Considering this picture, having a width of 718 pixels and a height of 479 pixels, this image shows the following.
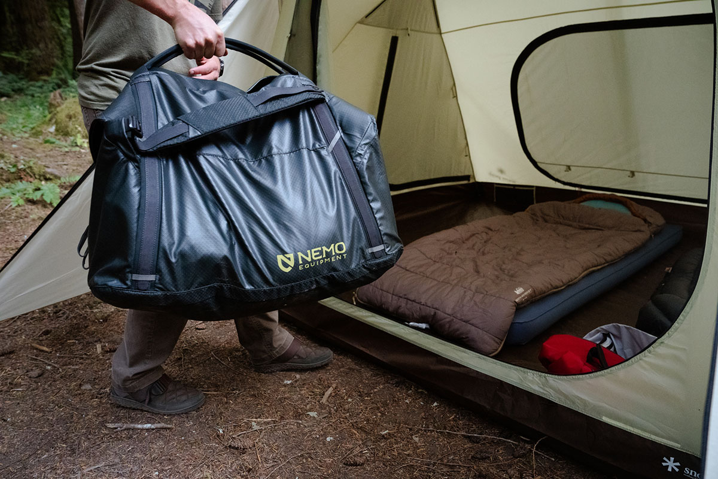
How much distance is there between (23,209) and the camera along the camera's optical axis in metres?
3.71

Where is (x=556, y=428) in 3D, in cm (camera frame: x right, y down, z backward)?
(61, 59, -160)

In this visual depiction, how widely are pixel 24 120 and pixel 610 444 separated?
5.83m

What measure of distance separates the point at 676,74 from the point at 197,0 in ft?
8.54

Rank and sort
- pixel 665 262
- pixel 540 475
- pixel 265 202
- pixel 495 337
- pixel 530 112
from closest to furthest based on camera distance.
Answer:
pixel 265 202 < pixel 540 475 < pixel 495 337 < pixel 665 262 < pixel 530 112

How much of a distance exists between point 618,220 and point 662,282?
0.70 metres

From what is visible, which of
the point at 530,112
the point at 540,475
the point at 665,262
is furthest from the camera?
the point at 530,112

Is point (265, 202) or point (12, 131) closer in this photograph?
point (265, 202)

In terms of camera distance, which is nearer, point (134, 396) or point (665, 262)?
point (134, 396)

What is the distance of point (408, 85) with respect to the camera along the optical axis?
358 cm

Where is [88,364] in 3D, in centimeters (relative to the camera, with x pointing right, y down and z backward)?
(-111, 51, -211)

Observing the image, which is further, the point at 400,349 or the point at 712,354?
the point at 400,349

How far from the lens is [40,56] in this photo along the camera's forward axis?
20.9 ft

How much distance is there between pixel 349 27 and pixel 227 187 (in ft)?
7.62

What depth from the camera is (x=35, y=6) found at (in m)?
6.20

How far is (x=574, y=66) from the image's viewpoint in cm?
323

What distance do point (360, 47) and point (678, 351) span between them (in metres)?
2.60

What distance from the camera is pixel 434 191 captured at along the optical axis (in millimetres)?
3963

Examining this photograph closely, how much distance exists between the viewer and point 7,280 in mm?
2203

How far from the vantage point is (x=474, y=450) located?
1.67 m

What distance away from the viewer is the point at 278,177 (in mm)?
1151

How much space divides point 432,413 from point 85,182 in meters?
1.67

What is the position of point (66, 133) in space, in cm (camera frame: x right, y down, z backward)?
(-294, -106, -516)
